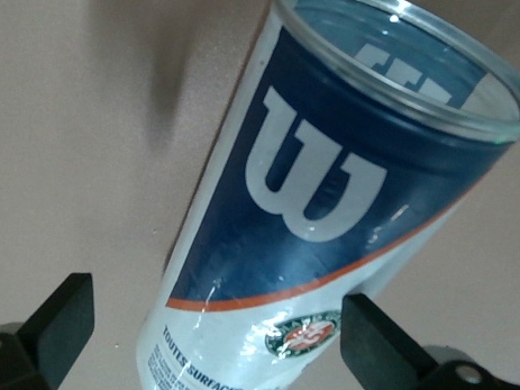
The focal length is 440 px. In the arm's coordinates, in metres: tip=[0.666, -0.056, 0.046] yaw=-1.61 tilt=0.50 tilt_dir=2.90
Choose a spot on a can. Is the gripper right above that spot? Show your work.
Can: at (372, 112)
Where the gripper would land: (222, 302)
Error right in the image: about 0.040 m
Error up in the image: about 0.095 m
Image right, in the arm's axes = (cos(yaw), sin(yaw)) = (cos(-1.61), sin(-1.61)) = (-0.039, -0.999)
Image up, in the arm's axes = (-sin(yaw), cos(yaw)) = (0.999, -0.039)
Move = error right * image right + error up * image up = 0.040 * (-0.039, -0.999) + 0.095 * (0.999, -0.039) = (0.093, -0.044) m
New position = tip + move = (0.666, -0.056) + (0.093, -0.044) = (0.759, -0.100) m
Distance to move = sqrt(0.093^2 + (-0.044)^2) = 0.103 m
Lined up (within 0.02 m)? 0.103 >= 0.02, so no
